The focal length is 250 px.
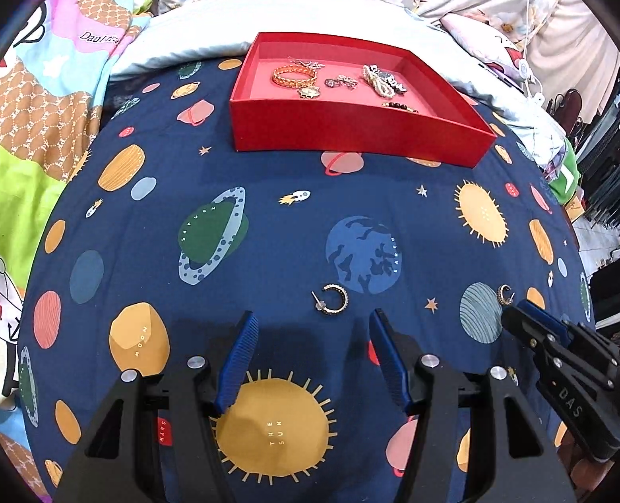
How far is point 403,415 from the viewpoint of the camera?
11.1 centimetres

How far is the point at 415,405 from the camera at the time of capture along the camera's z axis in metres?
0.061

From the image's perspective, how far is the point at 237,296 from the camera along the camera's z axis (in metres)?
0.133

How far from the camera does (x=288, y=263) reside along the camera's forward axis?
0.145m

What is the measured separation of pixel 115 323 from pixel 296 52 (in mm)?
390

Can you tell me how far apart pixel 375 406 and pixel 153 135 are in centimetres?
28.9

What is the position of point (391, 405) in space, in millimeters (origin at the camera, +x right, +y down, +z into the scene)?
(46, 88, 113)

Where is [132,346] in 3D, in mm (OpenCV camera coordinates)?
(-106, 57, 110)

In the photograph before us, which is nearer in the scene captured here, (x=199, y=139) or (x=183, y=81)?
(x=199, y=139)

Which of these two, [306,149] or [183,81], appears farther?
[183,81]

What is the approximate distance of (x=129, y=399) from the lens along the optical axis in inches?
1.96

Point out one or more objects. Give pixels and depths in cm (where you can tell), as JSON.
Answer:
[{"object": "navy planet-print sheet", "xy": [272, 238], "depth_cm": 15.1}, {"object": "hoop earring", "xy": [332, 299]}, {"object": "red tray", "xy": [351, 129], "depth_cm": 16.9}, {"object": "gold bracelet", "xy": [293, 76]}]

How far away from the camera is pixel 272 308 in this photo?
132 millimetres

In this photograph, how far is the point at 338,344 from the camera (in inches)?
5.01

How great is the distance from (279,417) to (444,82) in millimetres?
371

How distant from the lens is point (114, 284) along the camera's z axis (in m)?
0.124

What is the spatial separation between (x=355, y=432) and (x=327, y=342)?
56 millimetres
